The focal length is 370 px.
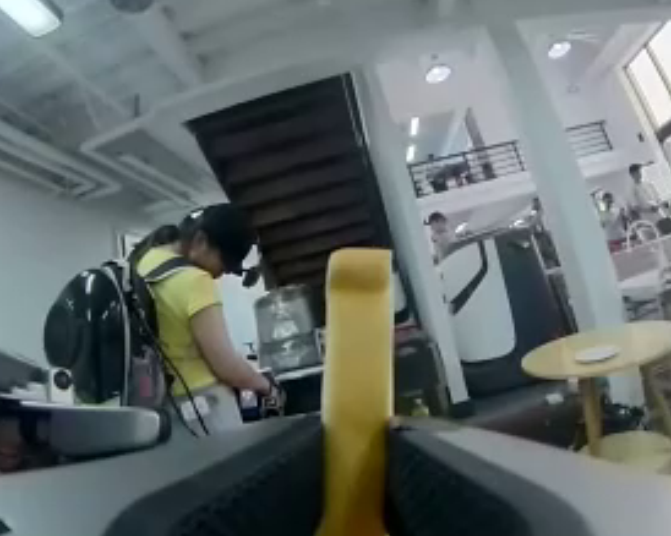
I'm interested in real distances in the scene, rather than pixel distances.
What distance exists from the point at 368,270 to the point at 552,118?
2354 mm

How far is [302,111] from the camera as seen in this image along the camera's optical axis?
110.33 inches

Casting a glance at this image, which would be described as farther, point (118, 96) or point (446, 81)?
point (446, 81)

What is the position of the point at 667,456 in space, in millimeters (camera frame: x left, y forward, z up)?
(-1207, 1011, -723)

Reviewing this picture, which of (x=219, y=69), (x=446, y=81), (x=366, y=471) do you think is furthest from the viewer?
(x=446, y=81)

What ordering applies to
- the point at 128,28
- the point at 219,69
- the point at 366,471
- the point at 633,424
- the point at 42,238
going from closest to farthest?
the point at 366,471
the point at 633,424
the point at 128,28
the point at 219,69
the point at 42,238

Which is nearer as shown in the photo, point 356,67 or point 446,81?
point 356,67

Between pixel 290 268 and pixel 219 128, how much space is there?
1766 millimetres

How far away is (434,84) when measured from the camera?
20.710 feet

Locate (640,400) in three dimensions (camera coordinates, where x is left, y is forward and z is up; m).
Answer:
(-1.595, 1.575, -0.730)

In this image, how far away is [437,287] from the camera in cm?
211.1

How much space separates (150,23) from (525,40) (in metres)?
2.273

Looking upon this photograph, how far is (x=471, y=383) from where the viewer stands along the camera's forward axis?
2.256 metres

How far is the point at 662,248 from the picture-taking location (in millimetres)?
1848

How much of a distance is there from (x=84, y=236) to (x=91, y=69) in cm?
166.5

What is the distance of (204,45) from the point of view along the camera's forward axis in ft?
6.851

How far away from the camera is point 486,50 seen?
209.8cm

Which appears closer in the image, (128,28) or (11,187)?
(128,28)

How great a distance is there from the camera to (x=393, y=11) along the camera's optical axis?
2.083 meters

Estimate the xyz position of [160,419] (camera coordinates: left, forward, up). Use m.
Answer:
(0.118, 0.232, -0.104)

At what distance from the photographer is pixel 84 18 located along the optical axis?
160.0cm

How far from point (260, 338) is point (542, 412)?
6.990 ft

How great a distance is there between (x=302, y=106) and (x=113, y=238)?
236.9 centimetres
